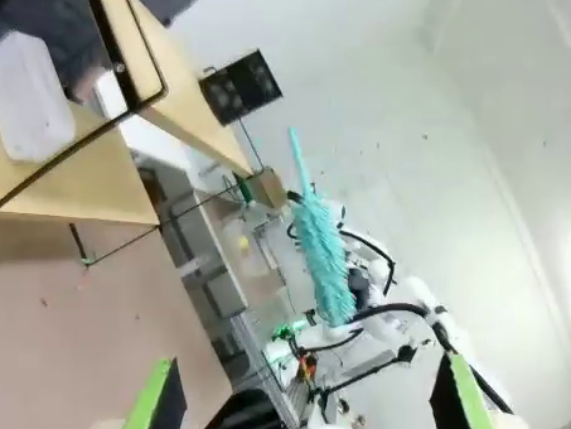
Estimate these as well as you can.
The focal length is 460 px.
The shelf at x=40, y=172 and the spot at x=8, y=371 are 11.5 inches apart.
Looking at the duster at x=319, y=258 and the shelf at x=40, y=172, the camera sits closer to the shelf.
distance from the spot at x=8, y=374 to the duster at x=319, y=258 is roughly 23.1 inches
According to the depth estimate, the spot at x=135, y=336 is 31.9 inches from the camera.
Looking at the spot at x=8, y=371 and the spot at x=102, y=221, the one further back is the spot at x=102, y=221.
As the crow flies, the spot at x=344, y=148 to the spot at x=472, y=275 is 59.0 inches.
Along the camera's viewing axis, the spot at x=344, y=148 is 147.9 inches out.
